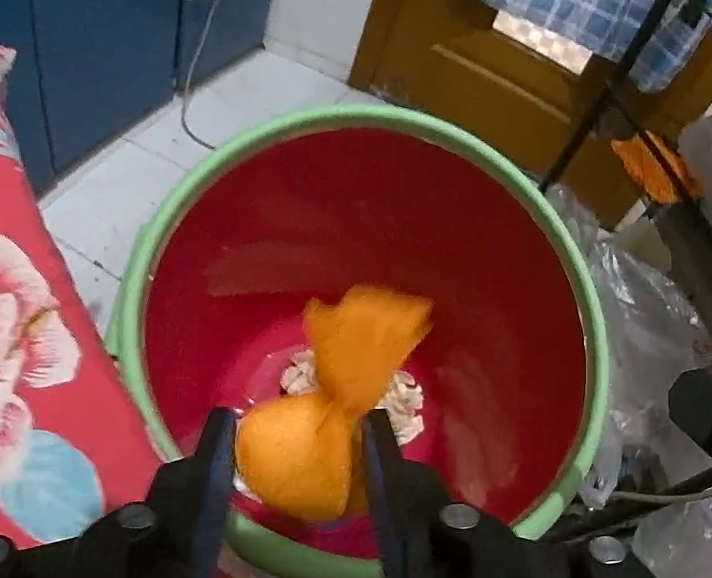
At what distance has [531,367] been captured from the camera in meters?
0.297

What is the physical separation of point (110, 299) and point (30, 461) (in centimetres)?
71.0

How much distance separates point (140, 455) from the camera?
13.2 cm

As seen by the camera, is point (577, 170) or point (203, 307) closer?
point (203, 307)

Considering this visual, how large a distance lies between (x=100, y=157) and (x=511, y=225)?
0.931 metres

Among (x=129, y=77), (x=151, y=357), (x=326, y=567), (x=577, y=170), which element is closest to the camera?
(x=326, y=567)

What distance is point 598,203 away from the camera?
49.75 inches

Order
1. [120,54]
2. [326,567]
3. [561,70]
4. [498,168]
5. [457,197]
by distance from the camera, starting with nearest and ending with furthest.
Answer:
[326,567] → [498,168] → [457,197] → [120,54] → [561,70]

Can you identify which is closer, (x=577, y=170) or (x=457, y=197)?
(x=457, y=197)

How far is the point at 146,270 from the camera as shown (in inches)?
8.42

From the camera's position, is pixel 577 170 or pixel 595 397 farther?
pixel 577 170

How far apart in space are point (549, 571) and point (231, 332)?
34.8 cm

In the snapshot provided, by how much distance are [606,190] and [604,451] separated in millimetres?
1026

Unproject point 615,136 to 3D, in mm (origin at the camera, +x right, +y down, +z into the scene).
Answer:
(305, -175, 501)

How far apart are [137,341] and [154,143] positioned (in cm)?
93.8

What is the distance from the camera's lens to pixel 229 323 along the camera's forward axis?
0.374m

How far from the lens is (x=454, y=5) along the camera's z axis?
1065mm

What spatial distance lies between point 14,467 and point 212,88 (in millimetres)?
1225

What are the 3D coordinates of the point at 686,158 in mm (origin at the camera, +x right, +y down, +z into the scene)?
(359, -138, 433)

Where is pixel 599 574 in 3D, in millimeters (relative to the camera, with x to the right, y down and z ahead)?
(40, 44, 62)

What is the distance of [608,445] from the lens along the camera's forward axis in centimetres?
40.5

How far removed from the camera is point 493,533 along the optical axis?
0.243ft

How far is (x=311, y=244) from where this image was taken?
35.9 centimetres
